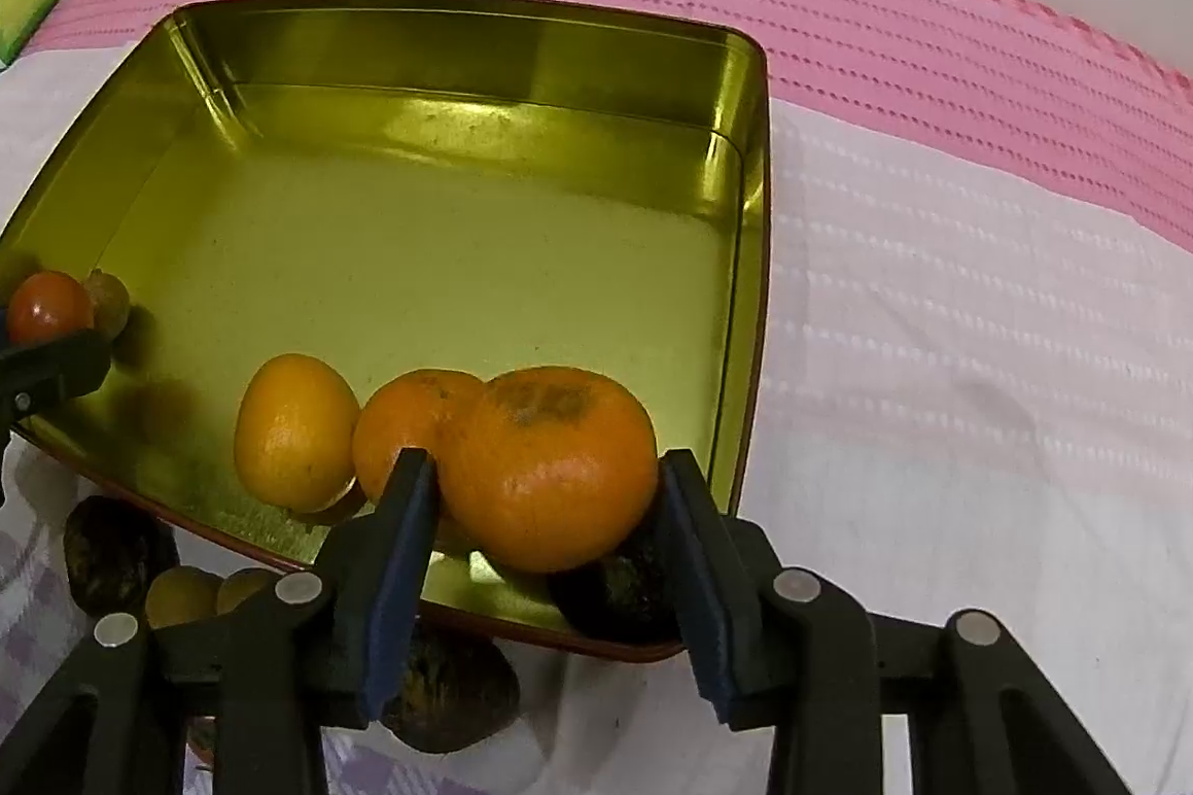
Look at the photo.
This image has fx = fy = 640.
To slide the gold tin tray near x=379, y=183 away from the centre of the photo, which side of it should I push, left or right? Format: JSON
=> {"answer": "right"}
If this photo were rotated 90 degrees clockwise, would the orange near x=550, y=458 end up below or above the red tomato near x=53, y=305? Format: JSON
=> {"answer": "below"}
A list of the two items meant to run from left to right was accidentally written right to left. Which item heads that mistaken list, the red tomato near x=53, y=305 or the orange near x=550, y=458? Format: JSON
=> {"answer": "the orange"}
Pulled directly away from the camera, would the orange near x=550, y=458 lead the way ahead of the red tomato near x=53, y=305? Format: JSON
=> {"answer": "no"}
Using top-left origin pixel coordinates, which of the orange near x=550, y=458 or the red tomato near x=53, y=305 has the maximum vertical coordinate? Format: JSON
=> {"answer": "the orange"}
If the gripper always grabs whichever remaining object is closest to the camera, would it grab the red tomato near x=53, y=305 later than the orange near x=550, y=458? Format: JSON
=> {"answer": "yes"}
